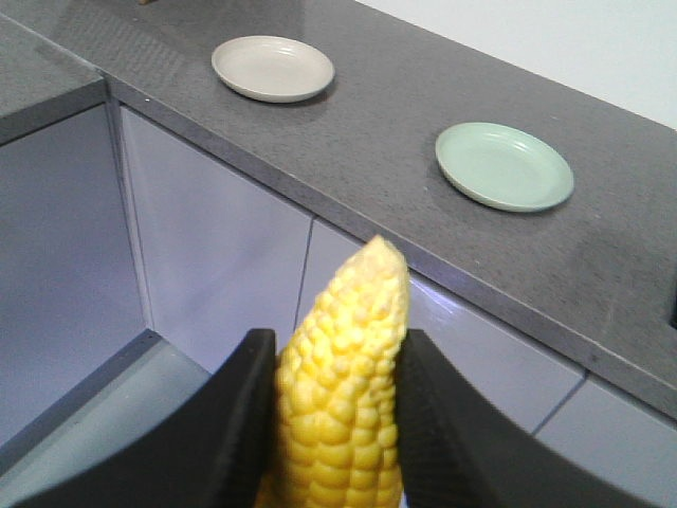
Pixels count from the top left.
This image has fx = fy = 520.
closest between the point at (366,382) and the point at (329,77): the point at (366,382)
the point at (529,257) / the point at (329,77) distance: 43.7 centimetres
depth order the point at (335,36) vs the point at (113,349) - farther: the point at (113,349)
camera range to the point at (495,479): 6.4 centimetres
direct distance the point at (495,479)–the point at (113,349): 139.3 centimetres
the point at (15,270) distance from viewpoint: 89.4 centimetres
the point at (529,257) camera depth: 66.1 centimetres
